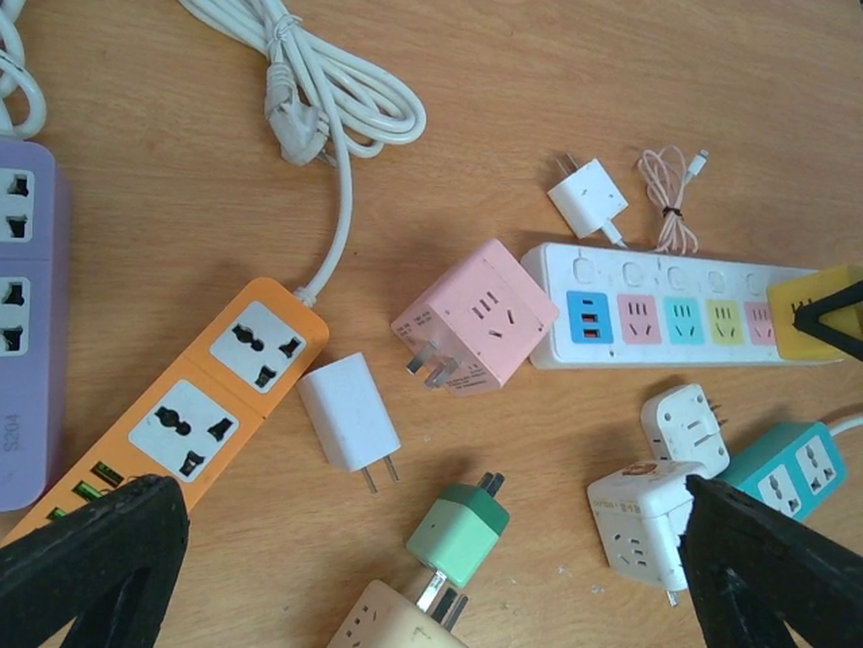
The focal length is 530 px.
From the orange plastic power strip, the jaws are off to the right as seen in the photo.
The gripper backs away from the white charger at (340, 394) by moving to the right.
